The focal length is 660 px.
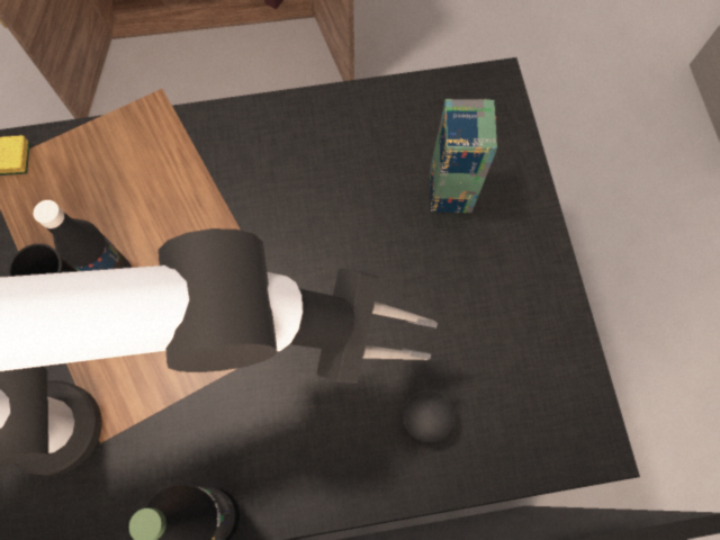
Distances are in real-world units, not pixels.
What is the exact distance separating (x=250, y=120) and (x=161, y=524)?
69.3 cm

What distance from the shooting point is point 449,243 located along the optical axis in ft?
3.398

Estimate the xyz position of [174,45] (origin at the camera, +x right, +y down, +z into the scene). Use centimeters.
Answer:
(-58.4, -70.9, 207.5)

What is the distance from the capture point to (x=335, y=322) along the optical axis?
66.3 cm

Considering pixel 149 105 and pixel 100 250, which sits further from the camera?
pixel 149 105

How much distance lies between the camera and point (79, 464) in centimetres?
91.4

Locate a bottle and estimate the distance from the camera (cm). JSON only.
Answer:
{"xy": [79, 240], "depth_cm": 85.7}

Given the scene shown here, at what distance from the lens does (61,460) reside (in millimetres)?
891

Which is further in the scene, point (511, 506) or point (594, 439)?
point (511, 506)

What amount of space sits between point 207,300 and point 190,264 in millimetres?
36

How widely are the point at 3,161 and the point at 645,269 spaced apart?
62.27 inches

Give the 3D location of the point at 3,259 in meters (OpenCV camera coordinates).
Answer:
(-0.555, -0.017, 1.025)

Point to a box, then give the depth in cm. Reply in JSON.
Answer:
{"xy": [461, 154], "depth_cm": 87.7}

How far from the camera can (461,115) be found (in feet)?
2.871

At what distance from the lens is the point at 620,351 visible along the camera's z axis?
1755 millimetres

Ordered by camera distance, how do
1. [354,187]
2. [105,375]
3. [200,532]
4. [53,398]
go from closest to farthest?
[200,532] → [53,398] → [105,375] → [354,187]

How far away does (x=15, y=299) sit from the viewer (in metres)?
0.507

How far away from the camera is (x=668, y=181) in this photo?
192.2 centimetres

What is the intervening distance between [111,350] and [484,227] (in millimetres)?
657
